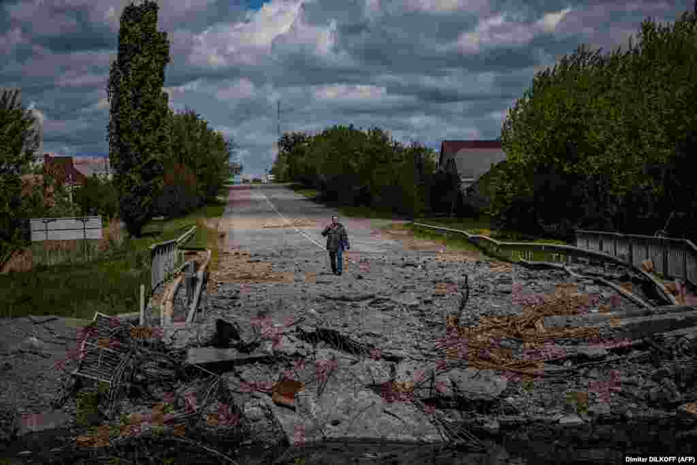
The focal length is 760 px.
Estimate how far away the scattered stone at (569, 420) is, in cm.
875.0
